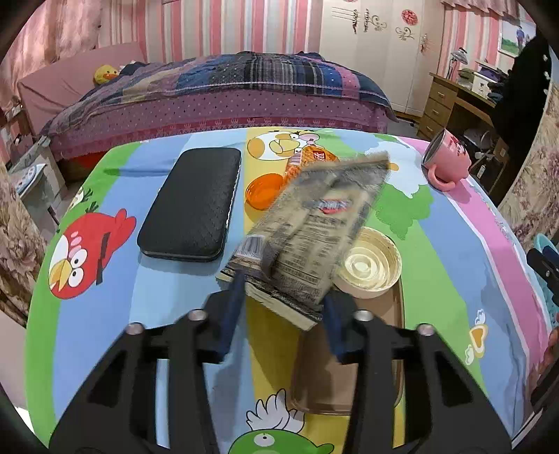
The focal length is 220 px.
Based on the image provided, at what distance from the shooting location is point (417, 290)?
0.499 ft

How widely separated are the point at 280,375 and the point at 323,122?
3.312 feet

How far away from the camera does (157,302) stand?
5.45 inches

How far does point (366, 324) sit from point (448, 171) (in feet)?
1.023

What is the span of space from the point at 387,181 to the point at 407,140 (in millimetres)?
194

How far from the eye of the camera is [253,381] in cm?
10.8

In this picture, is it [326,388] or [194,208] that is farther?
[194,208]

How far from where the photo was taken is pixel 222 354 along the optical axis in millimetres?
62

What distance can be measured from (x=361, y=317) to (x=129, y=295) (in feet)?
0.555

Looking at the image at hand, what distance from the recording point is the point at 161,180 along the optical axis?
0.236 metres

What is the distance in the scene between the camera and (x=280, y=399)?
0.101 metres

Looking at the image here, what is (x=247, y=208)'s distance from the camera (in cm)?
21.0

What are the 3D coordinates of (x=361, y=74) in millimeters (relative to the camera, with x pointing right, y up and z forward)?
(437, 786, 891)

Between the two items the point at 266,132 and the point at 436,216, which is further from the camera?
the point at 266,132

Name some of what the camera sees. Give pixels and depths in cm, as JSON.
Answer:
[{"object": "beige lid", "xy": [370, 265], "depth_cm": 15.2}, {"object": "brown flat packet", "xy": [314, 244], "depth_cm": 10.5}, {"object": "orange lid", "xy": [264, 192], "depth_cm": 20.9}, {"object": "black case", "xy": [192, 206], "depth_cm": 18.8}, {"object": "orange wrapper", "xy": [307, 157], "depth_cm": 25.1}]

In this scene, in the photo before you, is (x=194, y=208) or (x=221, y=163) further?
(x=221, y=163)

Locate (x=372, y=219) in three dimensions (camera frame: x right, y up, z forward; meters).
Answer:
(0.095, 0.003, 0.208)
